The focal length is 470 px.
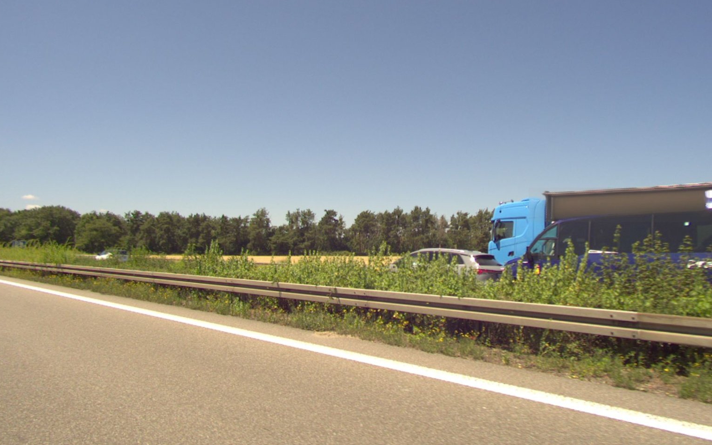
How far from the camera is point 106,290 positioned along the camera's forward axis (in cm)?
1408

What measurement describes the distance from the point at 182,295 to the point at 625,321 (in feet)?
32.2

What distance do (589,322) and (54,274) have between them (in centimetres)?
2026

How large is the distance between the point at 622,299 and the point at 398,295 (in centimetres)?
309

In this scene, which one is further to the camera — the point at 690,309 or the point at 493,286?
the point at 493,286

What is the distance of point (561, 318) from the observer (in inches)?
222

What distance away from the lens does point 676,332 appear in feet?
15.8

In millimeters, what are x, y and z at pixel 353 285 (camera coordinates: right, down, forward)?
(-35, 1134, 8536)

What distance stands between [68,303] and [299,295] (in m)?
6.97

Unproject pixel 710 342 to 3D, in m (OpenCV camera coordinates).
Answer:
(3.53, 1.16, 4.55)

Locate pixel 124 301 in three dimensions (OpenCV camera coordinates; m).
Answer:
(-6.05, 2.00, 12.21)

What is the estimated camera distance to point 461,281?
25.5 ft

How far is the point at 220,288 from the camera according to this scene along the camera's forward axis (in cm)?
1067

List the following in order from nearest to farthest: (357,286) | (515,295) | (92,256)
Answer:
(515,295) → (357,286) → (92,256)

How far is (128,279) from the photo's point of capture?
14.1 metres

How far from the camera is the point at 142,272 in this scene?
13342 millimetres

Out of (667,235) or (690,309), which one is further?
(667,235)

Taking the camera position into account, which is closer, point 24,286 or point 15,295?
point 15,295

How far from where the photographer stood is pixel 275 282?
30.4 ft

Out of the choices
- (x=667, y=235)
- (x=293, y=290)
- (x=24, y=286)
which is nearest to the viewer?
(x=667, y=235)

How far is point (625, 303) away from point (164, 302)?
1002 cm

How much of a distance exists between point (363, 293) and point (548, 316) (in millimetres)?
3027

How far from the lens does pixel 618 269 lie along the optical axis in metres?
6.33
